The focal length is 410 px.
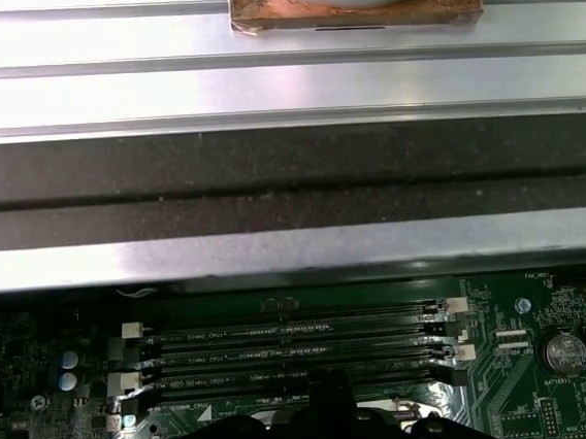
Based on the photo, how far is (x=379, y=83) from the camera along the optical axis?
0.25m

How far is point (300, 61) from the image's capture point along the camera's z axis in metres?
0.25

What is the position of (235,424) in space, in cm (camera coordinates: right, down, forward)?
(-1.4, 5.0, 9.9)

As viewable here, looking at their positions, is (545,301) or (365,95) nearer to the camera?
(545,301)

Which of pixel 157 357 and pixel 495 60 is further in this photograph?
pixel 495 60

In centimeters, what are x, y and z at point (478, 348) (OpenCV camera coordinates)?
(8.8, 6.2, 19.1)

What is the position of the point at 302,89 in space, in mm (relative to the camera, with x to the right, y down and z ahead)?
(6, -79, 248)

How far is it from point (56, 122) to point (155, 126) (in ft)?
0.19

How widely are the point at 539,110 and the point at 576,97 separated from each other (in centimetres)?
2.7

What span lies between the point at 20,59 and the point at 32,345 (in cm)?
17.2

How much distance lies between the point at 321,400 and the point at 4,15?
0.29m

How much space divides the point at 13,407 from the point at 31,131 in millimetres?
150

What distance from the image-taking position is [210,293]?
19.4 centimetres

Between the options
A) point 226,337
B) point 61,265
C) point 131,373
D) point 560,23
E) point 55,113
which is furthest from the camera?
point 560,23

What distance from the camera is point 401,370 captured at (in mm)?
186

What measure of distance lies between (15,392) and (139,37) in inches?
8.07

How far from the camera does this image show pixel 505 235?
0.170 ft

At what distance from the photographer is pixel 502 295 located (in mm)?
198

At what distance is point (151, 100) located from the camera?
0.803 feet

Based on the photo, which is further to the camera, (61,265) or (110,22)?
(110,22)

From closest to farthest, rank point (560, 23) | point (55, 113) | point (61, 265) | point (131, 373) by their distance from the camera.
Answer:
point (61, 265) < point (131, 373) < point (55, 113) < point (560, 23)

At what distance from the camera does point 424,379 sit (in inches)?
7.29

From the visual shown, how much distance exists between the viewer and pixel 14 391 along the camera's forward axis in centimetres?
18.2
